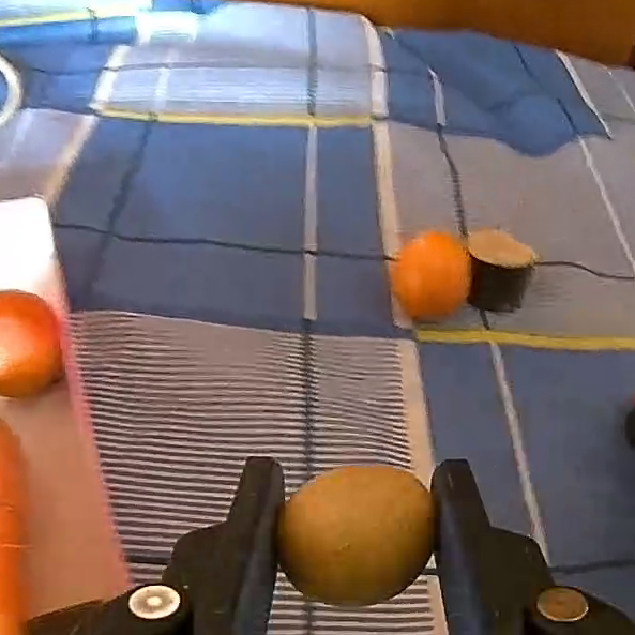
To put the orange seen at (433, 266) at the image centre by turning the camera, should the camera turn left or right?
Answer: Right.
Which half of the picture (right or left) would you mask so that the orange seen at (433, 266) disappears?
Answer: Right.
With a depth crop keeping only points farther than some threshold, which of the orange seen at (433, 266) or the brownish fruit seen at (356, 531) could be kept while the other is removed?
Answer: The orange.
